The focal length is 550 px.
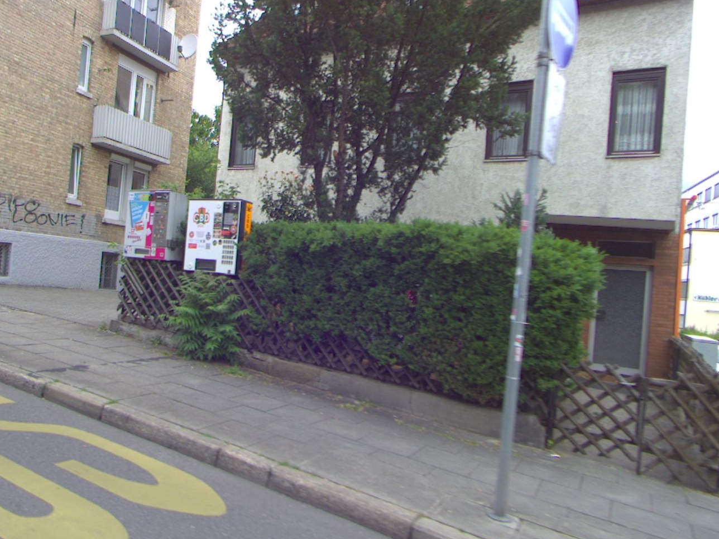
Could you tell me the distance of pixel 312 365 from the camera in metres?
6.99

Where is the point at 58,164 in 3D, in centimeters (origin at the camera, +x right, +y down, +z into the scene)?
(-882, -297, 1527)

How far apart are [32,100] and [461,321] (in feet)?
45.9

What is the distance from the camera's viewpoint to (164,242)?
803 cm

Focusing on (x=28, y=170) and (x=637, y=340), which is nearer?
(x=637, y=340)

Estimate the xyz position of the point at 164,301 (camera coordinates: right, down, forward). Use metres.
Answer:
(-3.00, 0.48, 8.20)

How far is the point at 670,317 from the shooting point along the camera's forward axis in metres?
10.4

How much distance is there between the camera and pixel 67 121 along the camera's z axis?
15472 millimetres

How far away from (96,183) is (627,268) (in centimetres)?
1471

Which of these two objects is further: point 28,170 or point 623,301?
point 28,170

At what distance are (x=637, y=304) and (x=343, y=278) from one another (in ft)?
21.9

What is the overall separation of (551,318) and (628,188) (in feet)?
20.4

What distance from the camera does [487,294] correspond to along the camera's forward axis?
588 centimetres

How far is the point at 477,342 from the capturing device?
5.95 meters

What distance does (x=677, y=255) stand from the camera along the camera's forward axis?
10.4m

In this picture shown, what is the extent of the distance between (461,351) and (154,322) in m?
4.64

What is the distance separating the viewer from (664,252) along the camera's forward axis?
34.2 feet

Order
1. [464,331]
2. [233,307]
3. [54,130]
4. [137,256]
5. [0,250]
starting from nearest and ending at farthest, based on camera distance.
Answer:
[464,331] → [233,307] → [137,256] → [0,250] → [54,130]

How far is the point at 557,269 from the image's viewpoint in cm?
559

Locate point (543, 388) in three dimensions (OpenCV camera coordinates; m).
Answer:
(1.81, 1.14, 5.74)

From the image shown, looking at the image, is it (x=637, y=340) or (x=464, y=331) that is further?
(x=637, y=340)

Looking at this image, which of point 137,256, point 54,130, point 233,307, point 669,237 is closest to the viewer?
point 233,307

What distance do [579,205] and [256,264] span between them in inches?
269
